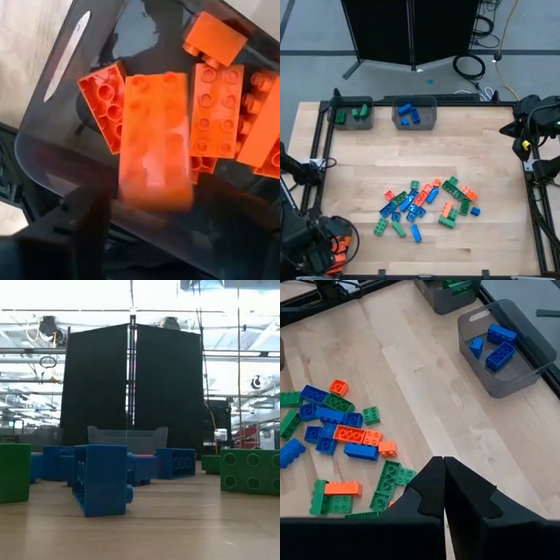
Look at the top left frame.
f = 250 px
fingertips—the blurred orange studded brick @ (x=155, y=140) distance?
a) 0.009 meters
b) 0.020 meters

b

